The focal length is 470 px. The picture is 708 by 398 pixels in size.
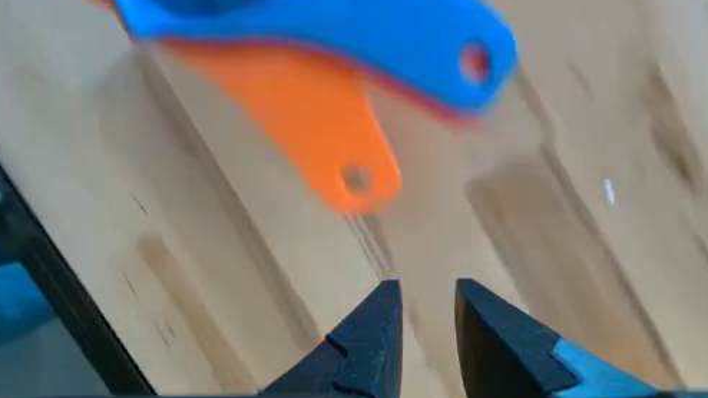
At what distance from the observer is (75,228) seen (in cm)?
23.2

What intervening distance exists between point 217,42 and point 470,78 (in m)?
0.08

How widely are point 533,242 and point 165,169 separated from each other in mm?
167

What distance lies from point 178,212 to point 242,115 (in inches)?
2.18

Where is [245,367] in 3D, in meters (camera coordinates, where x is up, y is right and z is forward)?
(-0.083, -0.053, 0.228)

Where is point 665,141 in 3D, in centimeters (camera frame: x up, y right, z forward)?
(2.3, 12.4, 17.6)

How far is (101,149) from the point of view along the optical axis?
8.74 inches

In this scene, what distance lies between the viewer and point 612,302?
7.49 inches

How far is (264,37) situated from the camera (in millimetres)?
140

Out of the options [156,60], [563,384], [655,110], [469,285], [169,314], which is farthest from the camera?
[169,314]

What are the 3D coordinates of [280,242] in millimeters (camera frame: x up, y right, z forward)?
(-20, -33, 213)

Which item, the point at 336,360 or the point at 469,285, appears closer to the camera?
the point at 336,360

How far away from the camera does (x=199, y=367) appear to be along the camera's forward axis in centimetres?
23.3

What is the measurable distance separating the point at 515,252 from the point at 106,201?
0.620 ft

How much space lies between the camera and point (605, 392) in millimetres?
55

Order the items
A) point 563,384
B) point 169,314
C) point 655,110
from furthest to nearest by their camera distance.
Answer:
point 169,314 > point 655,110 > point 563,384

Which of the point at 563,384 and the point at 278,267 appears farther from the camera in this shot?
the point at 278,267

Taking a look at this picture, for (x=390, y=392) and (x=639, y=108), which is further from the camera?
(x=639, y=108)

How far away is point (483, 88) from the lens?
142 millimetres

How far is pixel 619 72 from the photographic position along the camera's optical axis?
0.576 feet

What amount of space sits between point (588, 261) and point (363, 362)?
0.522 ft

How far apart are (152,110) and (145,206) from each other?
0.04 meters

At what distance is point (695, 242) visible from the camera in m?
0.18
